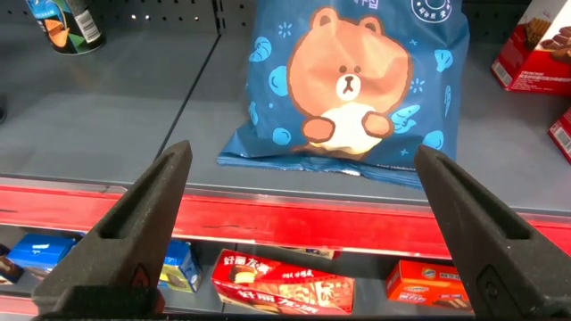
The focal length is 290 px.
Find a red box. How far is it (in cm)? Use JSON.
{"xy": [272, 286], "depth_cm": 45.2}
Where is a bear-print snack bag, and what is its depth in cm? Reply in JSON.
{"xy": [355, 66], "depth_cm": 17.2}
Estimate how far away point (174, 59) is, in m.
0.349
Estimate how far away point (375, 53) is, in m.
0.171
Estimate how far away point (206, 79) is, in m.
0.319
